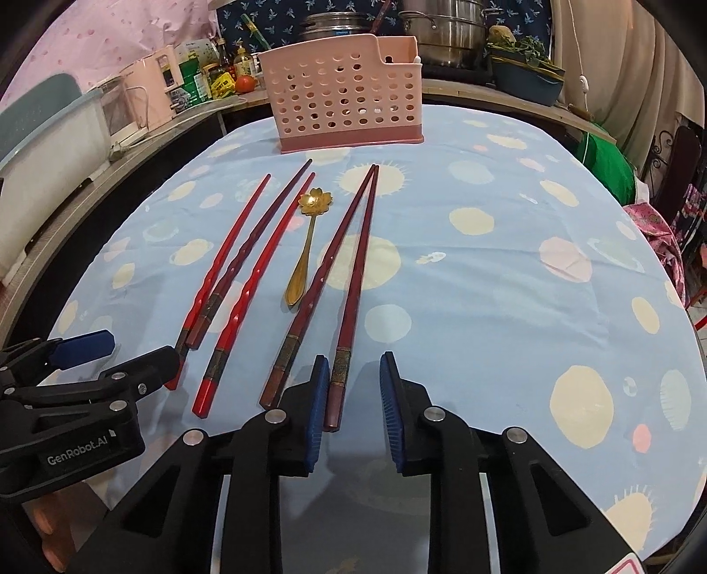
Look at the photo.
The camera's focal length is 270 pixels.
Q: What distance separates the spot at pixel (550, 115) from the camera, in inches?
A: About 17.0 in from the camera.
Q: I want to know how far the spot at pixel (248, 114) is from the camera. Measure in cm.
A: Roughly 67.4 cm from the viewpoint.
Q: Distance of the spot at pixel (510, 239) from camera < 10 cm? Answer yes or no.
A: no
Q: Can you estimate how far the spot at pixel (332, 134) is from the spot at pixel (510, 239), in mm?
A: About 242 mm.
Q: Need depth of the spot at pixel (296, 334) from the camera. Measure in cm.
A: 14.1 cm, roughly.
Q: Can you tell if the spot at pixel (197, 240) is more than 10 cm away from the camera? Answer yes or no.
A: yes
